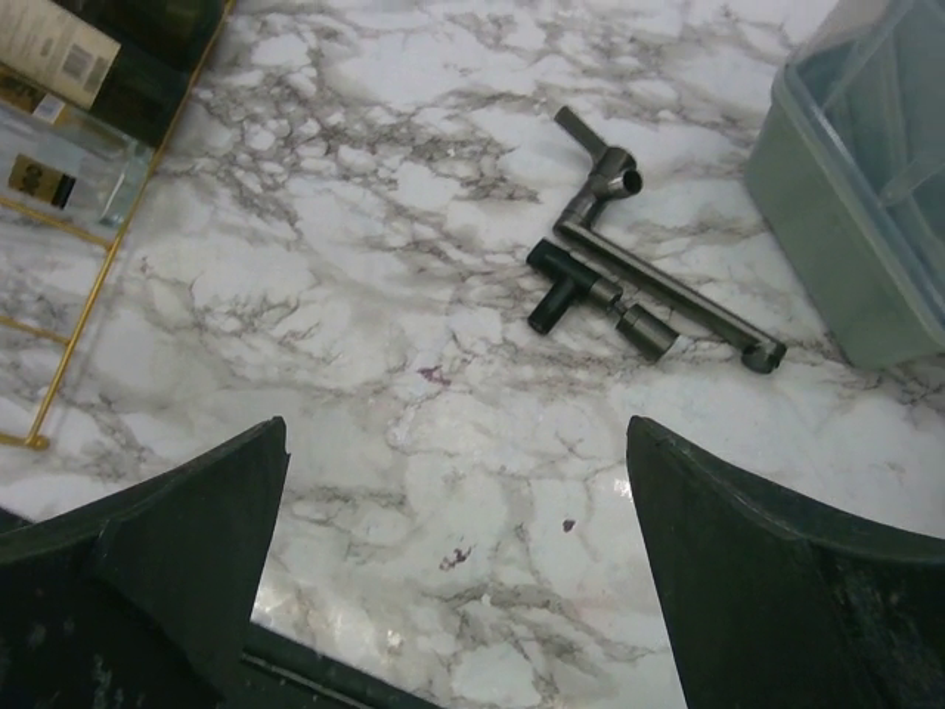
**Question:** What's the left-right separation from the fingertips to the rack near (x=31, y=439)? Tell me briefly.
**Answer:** The lateral offset of the rack near (x=31, y=439) from the gripper fingertips is 33.3 cm left.

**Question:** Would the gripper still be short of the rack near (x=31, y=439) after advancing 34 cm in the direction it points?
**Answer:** no

